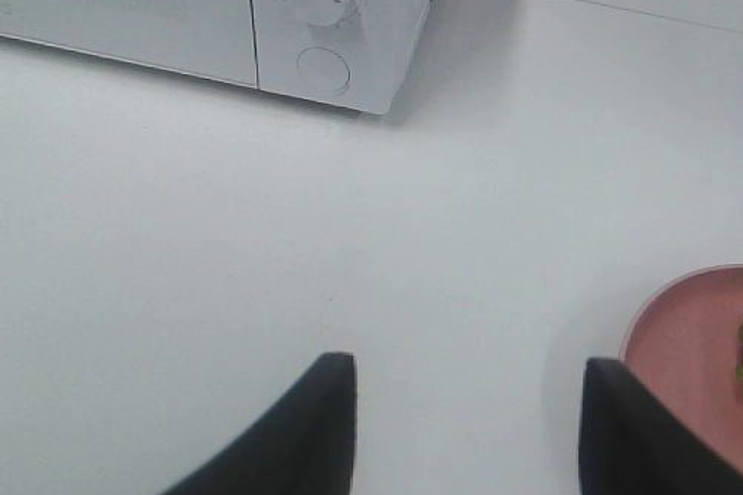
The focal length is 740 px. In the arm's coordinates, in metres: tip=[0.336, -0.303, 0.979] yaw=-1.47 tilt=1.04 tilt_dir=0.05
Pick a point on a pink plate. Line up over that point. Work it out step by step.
Pink plate: at (679, 349)
Spot straight below the gripper: below the image
Gap right in the image: about 0.146 m
Gap up in the image: about 0.153 m
Image right, in the arm's axes = (cos(yaw), sin(yaw)) = (cos(-1.47), sin(-1.47)) = (0.101, -0.995)
Image up, in the arm's axes = (-sin(yaw), cos(yaw)) = (0.995, 0.101)
Move = gap right * image right + gap up * image up = 0.146 * (0.101, -0.995) + 0.153 * (0.995, 0.101) = (0.167, -0.130) m
New position = tip + move = (0.336, -0.303) + (0.167, -0.130) = (0.503, -0.433) m
Distance to move = sqrt(0.167^2 + (-0.130)^2) = 0.212 m
Lined up before moving (within 0.02 m)? 0.212 >= 0.02, so no
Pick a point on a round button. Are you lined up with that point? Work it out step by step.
Round button: at (324, 70)
Spot straight below the gripper: below the image
Gap right in the image: about -0.074 m
Gap up in the image: about 0.337 m
Image right, in the arm's axes = (cos(yaw), sin(yaw)) = (cos(-1.47), sin(-1.47)) = (0.101, -0.995)
Image up, in the arm's axes = (-sin(yaw), cos(yaw)) = (0.995, 0.101)
Move = gap right * image right + gap up * image up = -0.074 * (0.101, -0.995) + 0.337 * (0.995, 0.101) = (0.328, 0.108) m
New position = tip + move = (0.336, -0.303) + (0.328, 0.108) = (0.664, -0.195) m
Distance to move = sqrt(0.328^2 + 0.108^2) = 0.345 m
Lined up (within 0.02 m)? 0.345 >= 0.02, so no
